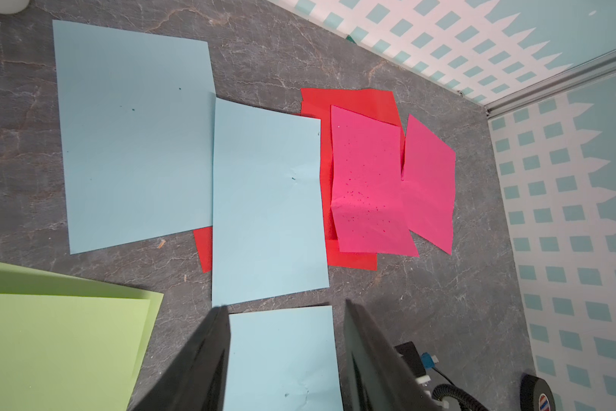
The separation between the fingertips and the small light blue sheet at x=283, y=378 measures 0.233 m.
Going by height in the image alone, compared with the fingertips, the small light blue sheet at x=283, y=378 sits lower.
